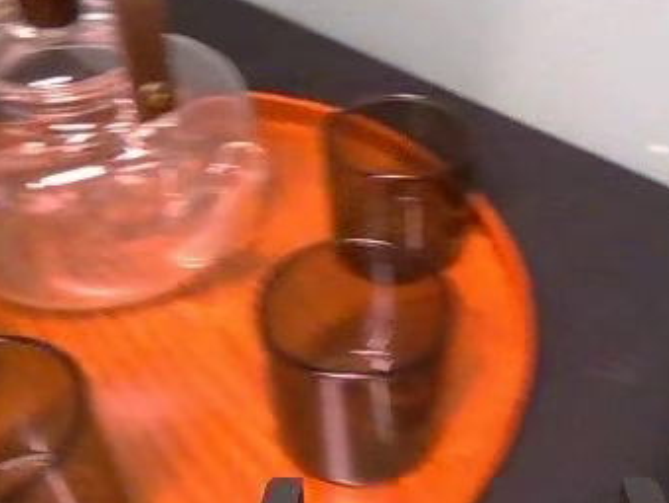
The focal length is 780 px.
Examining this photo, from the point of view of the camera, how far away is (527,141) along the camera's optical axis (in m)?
0.451

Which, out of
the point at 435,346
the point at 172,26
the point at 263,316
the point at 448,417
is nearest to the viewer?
the point at 435,346

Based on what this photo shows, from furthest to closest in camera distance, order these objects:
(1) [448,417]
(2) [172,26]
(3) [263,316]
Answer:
(2) [172,26]
(1) [448,417]
(3) [263,316]

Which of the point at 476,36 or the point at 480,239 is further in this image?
the point at 476,36

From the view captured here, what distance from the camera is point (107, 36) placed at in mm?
319

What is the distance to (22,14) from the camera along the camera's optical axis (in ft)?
1.033

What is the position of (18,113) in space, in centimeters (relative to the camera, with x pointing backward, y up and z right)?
(-30.5, 5.1, -11.6)

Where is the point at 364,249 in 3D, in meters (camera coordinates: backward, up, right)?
(-0.284, 0.001, 0.011)

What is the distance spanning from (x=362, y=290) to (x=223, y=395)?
0.067m

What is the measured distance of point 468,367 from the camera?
0.308 metres

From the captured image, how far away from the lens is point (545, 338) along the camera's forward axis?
0.325 meters

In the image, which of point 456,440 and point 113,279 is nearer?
point 456,440

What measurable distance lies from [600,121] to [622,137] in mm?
16

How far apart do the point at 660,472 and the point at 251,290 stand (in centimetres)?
18.6

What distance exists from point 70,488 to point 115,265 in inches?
4.52

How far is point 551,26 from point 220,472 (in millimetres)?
307

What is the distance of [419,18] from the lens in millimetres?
510

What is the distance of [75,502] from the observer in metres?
0.227

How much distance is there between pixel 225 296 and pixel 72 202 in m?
0.077

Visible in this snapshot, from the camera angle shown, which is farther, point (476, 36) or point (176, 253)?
point (476, 36)

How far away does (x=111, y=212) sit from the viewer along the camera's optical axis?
31.0cm

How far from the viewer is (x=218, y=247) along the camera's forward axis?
32.5 centimetres

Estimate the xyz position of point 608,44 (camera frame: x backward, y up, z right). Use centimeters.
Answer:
(-41.3, 11.4, 15.0)
